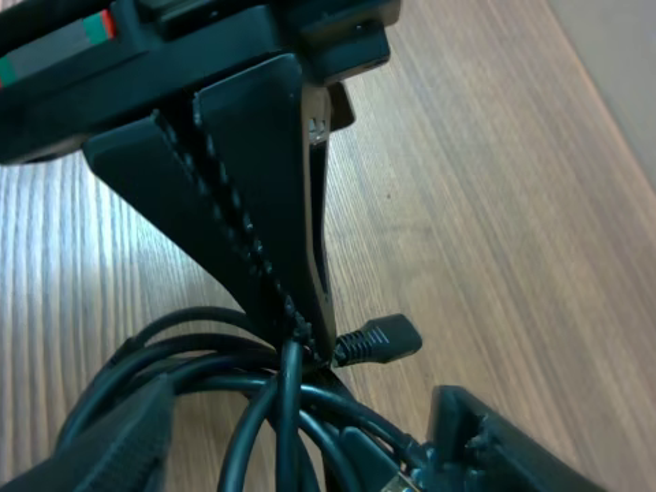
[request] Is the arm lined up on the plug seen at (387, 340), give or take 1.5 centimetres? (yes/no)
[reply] no
